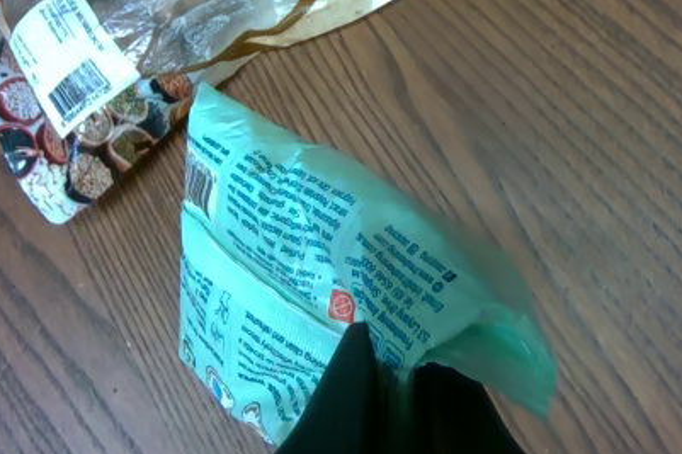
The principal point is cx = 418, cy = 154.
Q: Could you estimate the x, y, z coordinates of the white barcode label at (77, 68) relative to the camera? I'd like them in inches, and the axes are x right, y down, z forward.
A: (-5.2, -1.3, 8.3)
